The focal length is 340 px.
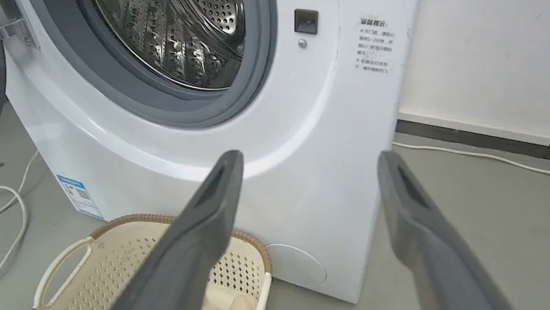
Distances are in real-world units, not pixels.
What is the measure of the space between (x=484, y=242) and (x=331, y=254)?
15.01 inches

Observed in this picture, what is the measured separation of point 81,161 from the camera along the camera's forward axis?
0.609 meters

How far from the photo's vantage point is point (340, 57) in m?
0.300

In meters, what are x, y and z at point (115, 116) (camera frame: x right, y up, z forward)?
(-0.239, 0.059, 0.522)

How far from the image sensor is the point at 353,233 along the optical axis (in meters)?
0.444

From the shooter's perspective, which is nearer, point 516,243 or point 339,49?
point 339,49

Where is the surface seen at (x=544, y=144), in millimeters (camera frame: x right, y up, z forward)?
(664, 25, 777)

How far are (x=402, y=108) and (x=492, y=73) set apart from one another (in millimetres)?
226

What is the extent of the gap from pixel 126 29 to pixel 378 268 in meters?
0.605

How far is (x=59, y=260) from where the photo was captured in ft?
1.629

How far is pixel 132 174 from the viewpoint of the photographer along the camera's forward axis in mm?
564

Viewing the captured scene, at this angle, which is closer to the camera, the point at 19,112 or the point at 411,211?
the point at 411,211

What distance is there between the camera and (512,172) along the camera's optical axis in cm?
78.9

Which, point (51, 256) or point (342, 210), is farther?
point (51, 256)

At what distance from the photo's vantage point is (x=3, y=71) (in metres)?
0.475

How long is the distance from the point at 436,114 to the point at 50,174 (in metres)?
1.009

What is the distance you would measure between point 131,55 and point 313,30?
1.164ft

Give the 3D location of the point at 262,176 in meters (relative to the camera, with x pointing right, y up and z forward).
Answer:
(-0.016, -0.027, 0.441)

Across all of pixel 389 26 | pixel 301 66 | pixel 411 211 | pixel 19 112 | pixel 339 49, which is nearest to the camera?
pixel 411 211

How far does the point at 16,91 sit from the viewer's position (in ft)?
1.798

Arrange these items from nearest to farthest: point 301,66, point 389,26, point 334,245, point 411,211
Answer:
point 411,211 → point 389,26 → point 301,66 → point 334,245

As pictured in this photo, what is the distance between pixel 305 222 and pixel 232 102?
192 millimetres

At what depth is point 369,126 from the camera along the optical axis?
332mm
